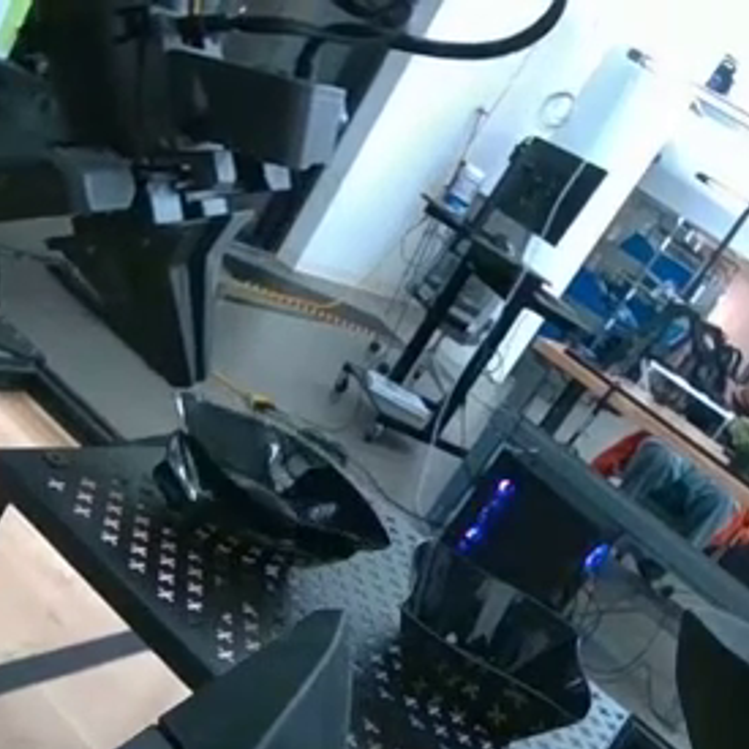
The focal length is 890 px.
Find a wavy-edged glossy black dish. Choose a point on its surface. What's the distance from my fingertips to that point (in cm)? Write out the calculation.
Where the fingertips would meet: pixel (529, 640), depth ≈ 10.9 cm
Wavy-edged glossy black dish: pixel (249, 480), depth ≈ 36.7 cm
Forward = object depth − fingertip depth = 36.7 − 10.9 = 25.8 cm
Right of the fingertips ≈ -9.2 cm
Down from the fingertips ≈ -2.2 cm
Straight-line distance = √(forward² + right² + down²) = √(25.8² + (-9.2)² + (-2.2)²) = 27.5 cm
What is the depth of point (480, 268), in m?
3.58
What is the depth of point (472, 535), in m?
3.11
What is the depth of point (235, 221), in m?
0.40
